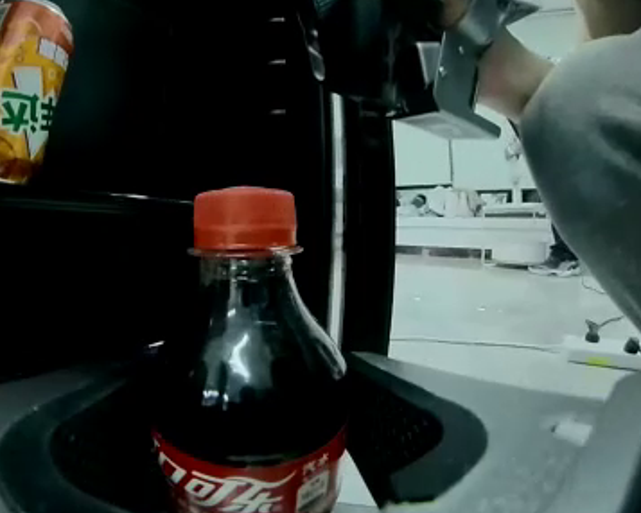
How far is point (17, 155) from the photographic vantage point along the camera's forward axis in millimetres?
78

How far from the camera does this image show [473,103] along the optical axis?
15.8 centimetres

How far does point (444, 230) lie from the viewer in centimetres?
229.0

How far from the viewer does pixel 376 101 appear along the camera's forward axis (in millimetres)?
182

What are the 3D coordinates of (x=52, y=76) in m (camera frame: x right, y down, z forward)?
(-0.148, -0.102, 0.085)

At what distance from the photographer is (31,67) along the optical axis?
0.069m

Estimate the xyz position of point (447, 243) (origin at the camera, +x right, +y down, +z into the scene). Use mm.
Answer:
(1062, -93, 2258)

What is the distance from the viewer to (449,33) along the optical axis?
0.459ft

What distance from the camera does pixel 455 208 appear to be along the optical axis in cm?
225.3

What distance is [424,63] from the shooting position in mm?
147

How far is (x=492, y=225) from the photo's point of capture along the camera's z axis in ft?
6.741

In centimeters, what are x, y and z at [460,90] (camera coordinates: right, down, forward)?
(9.6, -10.2, 15.3)
